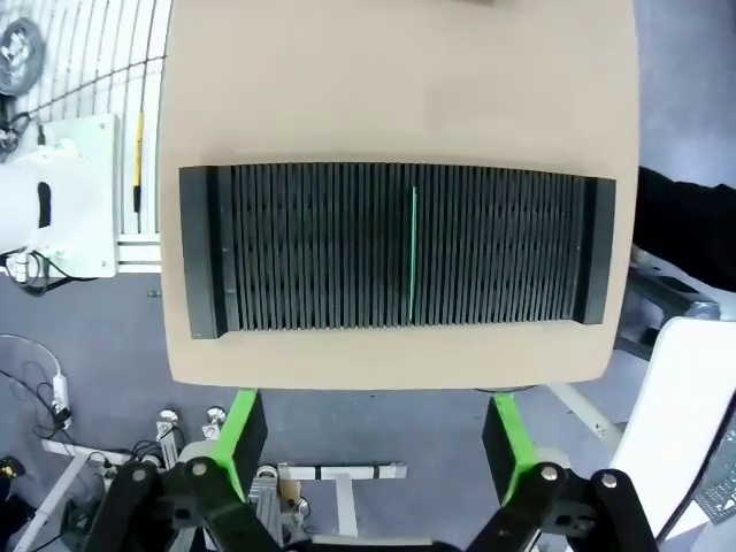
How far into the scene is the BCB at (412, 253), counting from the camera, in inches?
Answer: 17.2 inches.
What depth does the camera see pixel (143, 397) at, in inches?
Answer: 54.6 inches.
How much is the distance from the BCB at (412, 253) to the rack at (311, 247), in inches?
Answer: 4.2 inches.
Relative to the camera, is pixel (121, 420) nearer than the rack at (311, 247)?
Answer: No.
